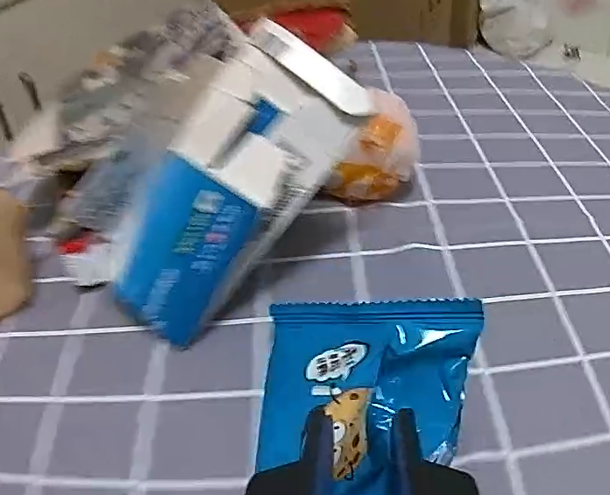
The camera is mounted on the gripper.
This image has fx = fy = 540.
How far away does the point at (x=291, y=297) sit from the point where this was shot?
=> The camera is separated from the point at (x=291, y=297) by 211 mm.
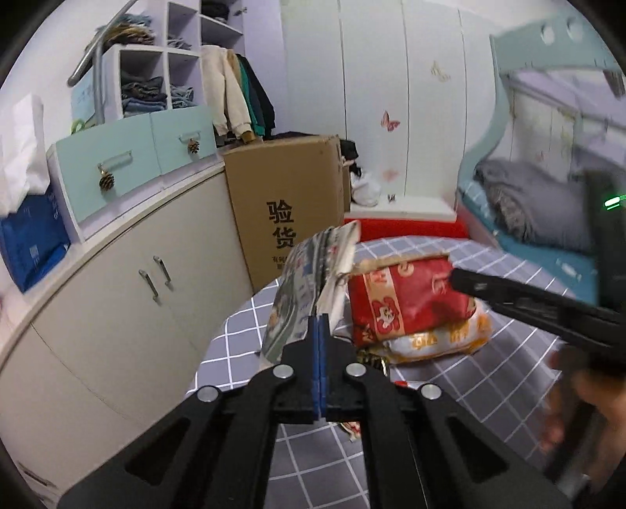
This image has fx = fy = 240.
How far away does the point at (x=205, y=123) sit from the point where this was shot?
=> The camera is separated from the point at (x=205, y=123) by 843 mm.
